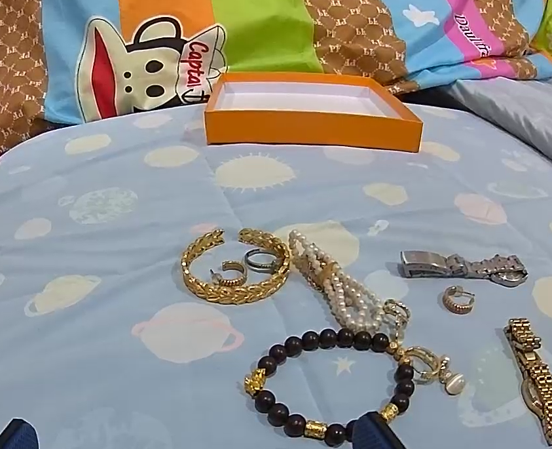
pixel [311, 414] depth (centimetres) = 14.4
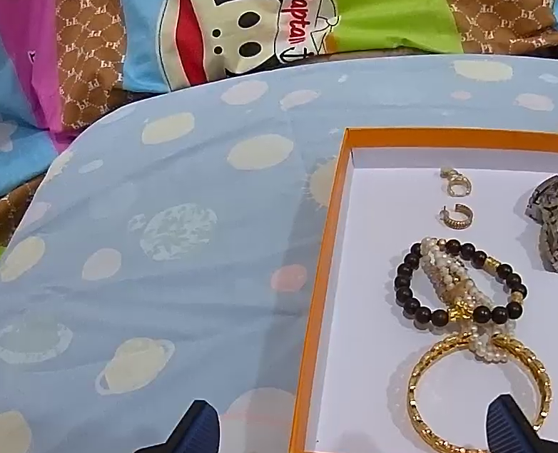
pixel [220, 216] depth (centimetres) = 28.0
